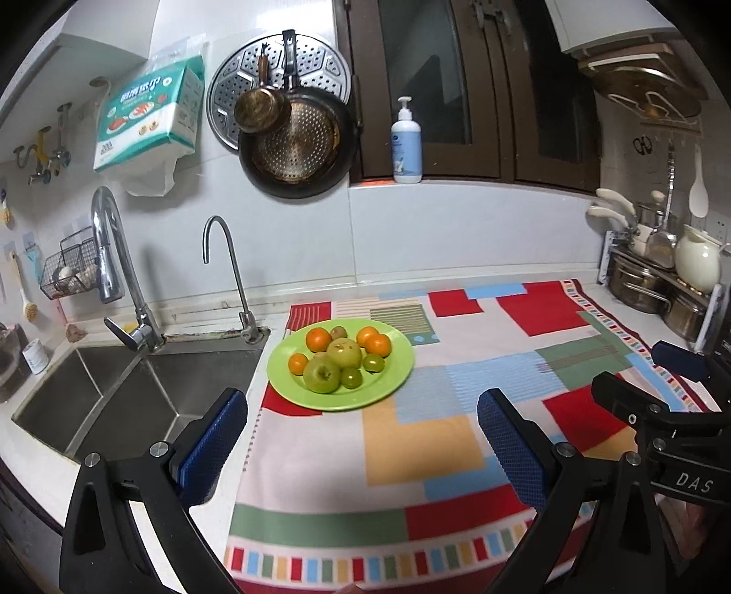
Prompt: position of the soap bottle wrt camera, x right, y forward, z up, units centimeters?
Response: (8.5, 46.9, 35.5)

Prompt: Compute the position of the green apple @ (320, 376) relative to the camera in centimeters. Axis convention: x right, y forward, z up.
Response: (-5.3, 35.0, -8.4)

